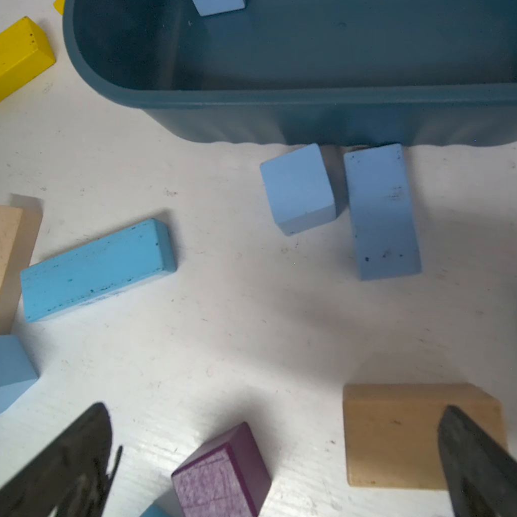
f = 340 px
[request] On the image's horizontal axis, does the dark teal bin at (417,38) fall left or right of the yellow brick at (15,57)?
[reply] right
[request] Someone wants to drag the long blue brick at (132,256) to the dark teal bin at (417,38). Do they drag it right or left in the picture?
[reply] right
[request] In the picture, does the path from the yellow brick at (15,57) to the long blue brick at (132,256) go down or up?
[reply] down
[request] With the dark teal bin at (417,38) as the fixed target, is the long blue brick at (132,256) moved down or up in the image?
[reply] up
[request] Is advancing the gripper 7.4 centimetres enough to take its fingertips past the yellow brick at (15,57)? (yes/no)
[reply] No.
